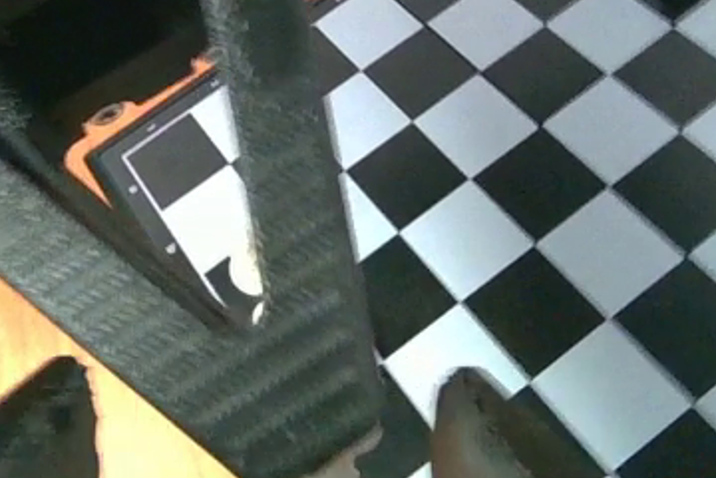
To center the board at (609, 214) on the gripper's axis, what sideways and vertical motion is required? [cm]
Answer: right by 11.0 centimeters, down by 6.9 centimeters
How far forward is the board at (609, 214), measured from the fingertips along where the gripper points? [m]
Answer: 0.143 meters
